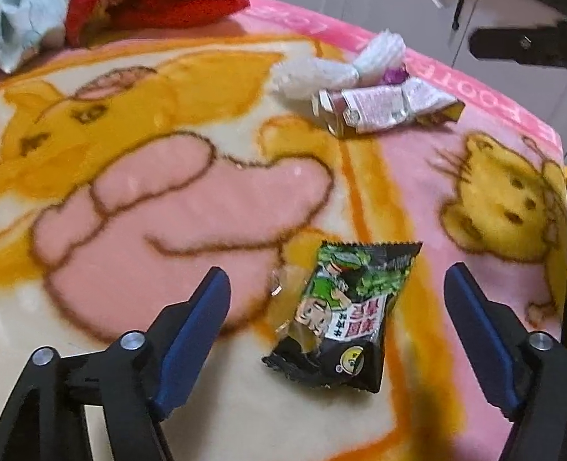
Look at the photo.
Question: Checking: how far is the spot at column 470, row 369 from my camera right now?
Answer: ~0.136 m.

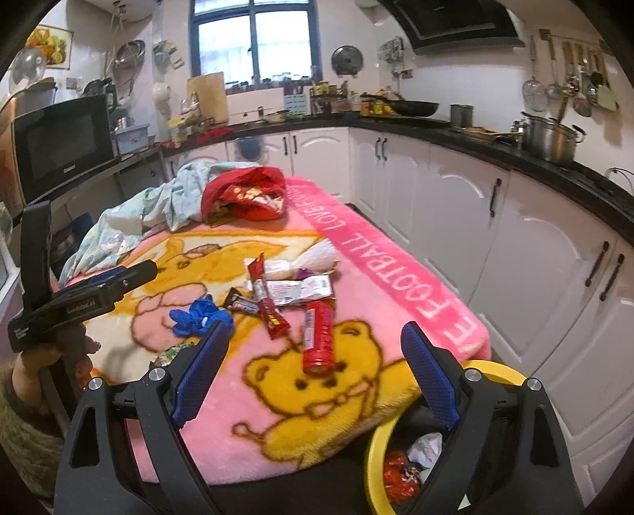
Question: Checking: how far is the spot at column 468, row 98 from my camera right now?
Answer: ~0.966 m.

